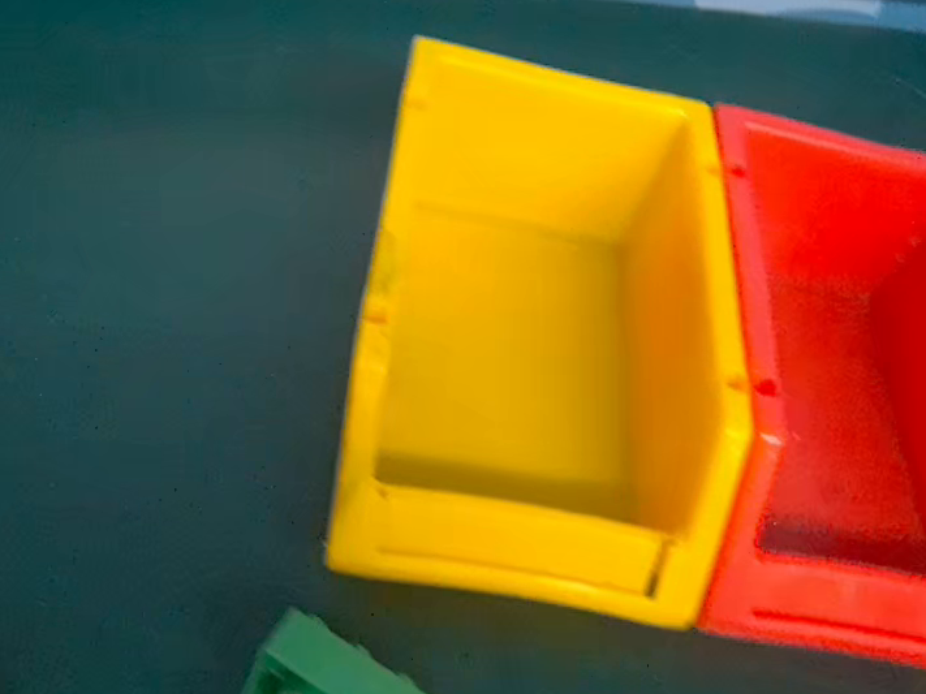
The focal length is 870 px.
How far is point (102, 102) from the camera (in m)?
0.386
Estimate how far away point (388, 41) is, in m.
0.442
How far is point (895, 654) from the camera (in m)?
0.286
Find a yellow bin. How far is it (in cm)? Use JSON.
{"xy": [545, 440], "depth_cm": 33.5}
